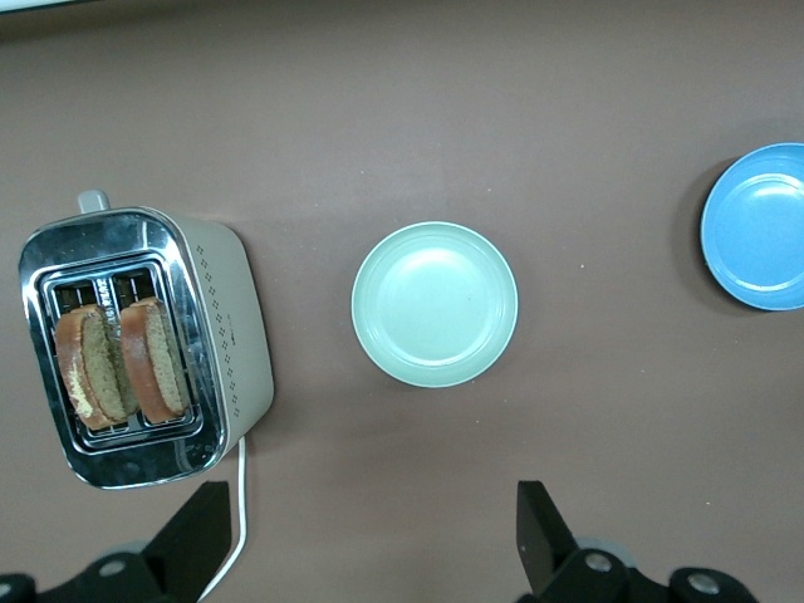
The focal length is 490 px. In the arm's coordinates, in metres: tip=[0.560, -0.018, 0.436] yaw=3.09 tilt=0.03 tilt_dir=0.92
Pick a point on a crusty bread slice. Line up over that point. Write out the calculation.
Crusty bread slice: at (152, 361)
Where the gripper would land: (403, 318)
Error right in the image ≈ -0.197 m
Error up in the image ≈ -0.001 m
Image right, in the arm's axes = (cos(yaw), sin(yaw)) = (cos(3.09), sin(3.09)) = (-0.999, 0.052)
Image up, in the arm's axes = (-sin(yaw), cos(yaw)) = (-0.052, -0.999)
Move = error right · image right + error up · image up = -0.197 · (-0.999, 0.052) + (-0.001) · (-0.052, -0.999) = (0.197, -0.009) m
Target = tip + move = (0.560, -0.018) + (0.197, -0.009) = (0.757, -0.027) m
Length of the move = √(0.197² + (-0.009)²) = 0.197 m
Lined up before moving (within 0.02 m)? 0.197 ≥ 0.02, so no
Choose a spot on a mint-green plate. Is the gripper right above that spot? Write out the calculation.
Mint-green plate: at (434, 294)
Where the gripper would land: (403, 318)
Error right in the image ≈ 0.038 m
Error up in the image ≈ 0.029 m
Image right, in the arm's axes = (cos(yaw), sin(yaw)) = (cos(3.09), sin(3.09)) = (-0.999, 0.052)
Image up, in the arm's axes = (-sin(yaw), cos(yaw)) = (-0.052, -0.999)
Move = error right · image right + error up · image up = 0.038 · (-0.999, 0.052) + 0.029 · (-0.052, -0.999) = (-0.039, -0.027) m
Target = tip + move = (0.560, -0.018) + (-0.039, -0.027) = (0.521, -0.045) m
Length of the move = √((-0.039)² + (-0.027)²) = 0.047 m
Lined up (within 0.02 m)? 0.047 ≥ 0.02, so no
